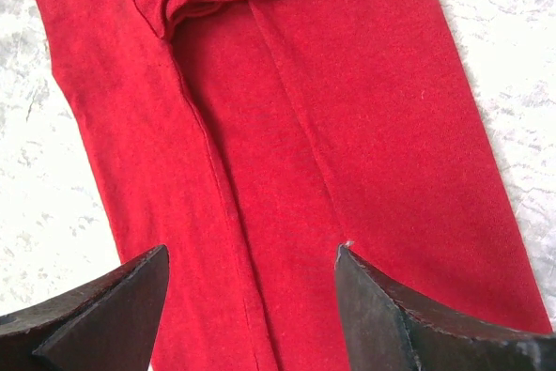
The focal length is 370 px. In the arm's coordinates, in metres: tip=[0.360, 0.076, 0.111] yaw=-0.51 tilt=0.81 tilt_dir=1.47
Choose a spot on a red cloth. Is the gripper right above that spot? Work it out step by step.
Red cloth: pixel (269, 129)
Spot straight below the gripper: (315, 217)
Offset right in the picture ≈ -0.030 m
Offset up in the picture ≈ 0.056 m
Picture right, in the arm's axes = (cos(yaw), sin(yaw)) = (cos(-0.51), sin(-0.51)) = (0.873, -0.488)
Picture up, in the arm's axes = (-sin(yaw), cos(yaw)) = (0.488, 0.873)
Move = offset right × picture right + offset up × picture up = -0.030 × (0.873, -0.488) + 0.056 × (0.488, 0.873) = (0.001, 0.064) m
New position = tip + move = (0.360, 0.076) + (0.001, 0.064) = (0.361, 0.140) m
Distance to move = √(0.001² + 0.064²) = 0.064 m
Lined up (within 0.02 m)? 0.064 ≥ 0.02, so no
